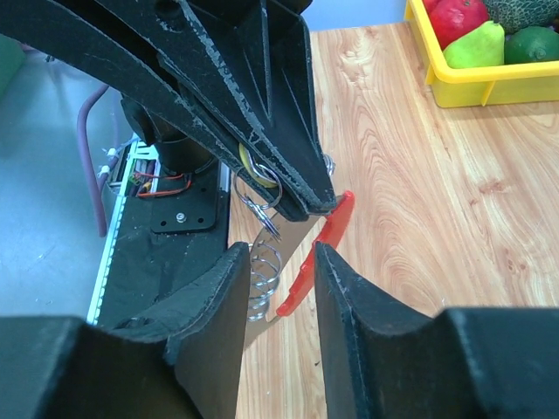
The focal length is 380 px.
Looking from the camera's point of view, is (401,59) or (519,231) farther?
(401,59)

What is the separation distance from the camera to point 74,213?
424 millimetres

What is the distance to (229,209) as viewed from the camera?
41.3 cm

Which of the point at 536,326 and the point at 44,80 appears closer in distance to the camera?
the point at 536,326

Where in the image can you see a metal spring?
(265, 271)

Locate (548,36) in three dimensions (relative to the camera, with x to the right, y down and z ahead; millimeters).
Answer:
(301, -194, 410)

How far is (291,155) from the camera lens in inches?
5.09

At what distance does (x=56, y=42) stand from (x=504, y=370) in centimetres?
13.3

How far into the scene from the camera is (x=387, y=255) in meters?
0.36

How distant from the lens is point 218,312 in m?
0.08

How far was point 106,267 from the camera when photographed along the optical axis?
15.04 inches

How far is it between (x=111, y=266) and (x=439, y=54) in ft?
1.41

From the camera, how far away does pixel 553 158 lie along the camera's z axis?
0.41 meters

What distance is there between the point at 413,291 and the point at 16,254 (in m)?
0.41

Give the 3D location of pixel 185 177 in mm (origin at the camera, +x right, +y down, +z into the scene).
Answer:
(-106, -36, 424)

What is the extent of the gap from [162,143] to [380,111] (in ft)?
0.89

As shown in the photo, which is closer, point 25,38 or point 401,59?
point 25,38

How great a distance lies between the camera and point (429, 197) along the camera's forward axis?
15.61 inches
